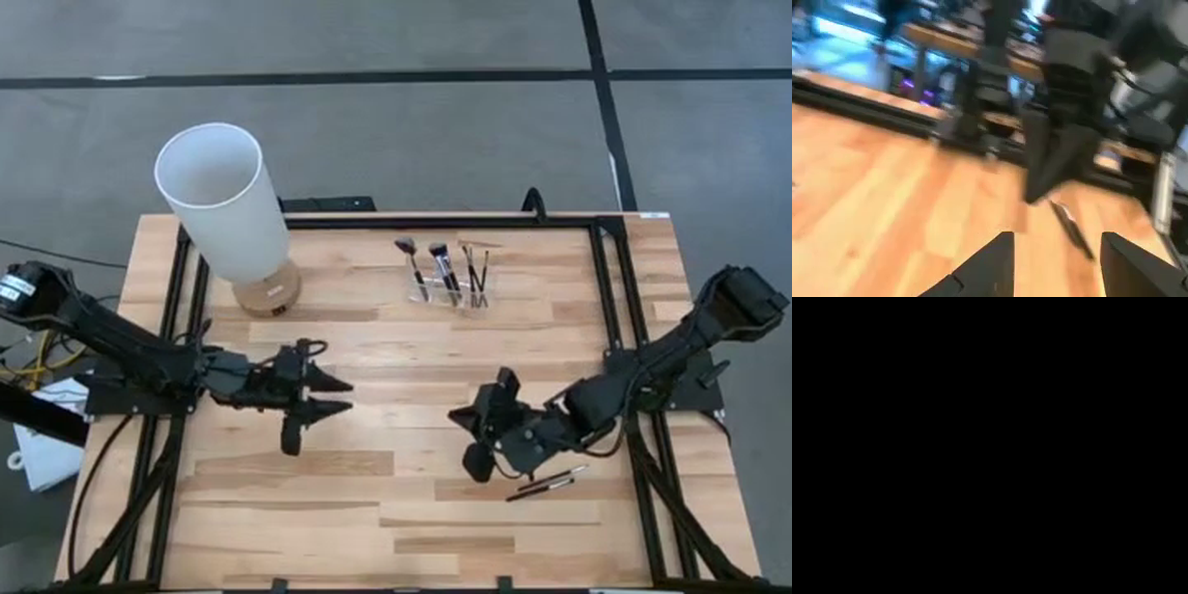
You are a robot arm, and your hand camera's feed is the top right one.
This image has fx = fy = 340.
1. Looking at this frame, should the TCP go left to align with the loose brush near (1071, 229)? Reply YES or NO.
NO
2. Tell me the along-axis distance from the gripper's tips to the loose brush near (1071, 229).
360 millimetres
